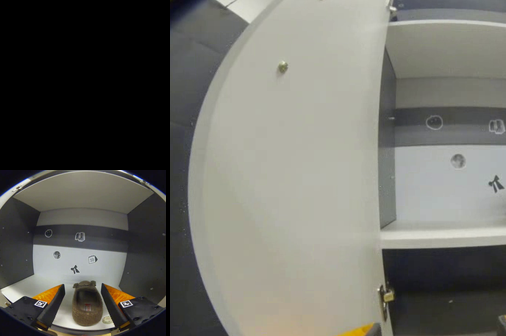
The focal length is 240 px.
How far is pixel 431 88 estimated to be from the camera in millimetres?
577

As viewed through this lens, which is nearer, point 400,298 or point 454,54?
point 400,298

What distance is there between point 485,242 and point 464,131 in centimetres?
39.8

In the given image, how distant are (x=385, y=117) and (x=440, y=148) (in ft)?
0.568

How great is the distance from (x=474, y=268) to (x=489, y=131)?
0.394 meters

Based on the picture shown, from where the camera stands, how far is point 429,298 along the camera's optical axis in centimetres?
36.5

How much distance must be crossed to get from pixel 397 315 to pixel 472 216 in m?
0.323

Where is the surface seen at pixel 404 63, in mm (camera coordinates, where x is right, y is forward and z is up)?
(144, 554, 321)

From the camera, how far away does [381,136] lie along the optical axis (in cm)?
45.6

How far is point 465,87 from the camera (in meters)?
0.545

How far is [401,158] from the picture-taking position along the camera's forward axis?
569 millimetres

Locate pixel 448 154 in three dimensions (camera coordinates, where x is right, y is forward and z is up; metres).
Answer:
(0.265, 0.529, 0.045)

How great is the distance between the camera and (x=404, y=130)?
0.580 meters

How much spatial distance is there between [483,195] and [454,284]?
259 mm

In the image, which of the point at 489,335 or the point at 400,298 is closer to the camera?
the point at 489,335

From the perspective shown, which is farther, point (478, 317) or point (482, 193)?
point (482, 193)

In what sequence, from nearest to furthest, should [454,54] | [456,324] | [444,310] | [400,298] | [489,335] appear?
1. [489,335]
2. [456,324]
3. [444,310]
4. [400,298]
5. [454,54]

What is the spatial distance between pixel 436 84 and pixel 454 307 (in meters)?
0.616

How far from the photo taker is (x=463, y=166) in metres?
0.511

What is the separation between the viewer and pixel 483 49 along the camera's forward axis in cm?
41.3

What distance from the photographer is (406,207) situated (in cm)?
54.2

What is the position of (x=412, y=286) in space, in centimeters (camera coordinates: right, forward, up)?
(14.5, 43.3, -29.3)

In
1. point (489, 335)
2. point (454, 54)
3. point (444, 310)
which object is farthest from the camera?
point (454, 54)
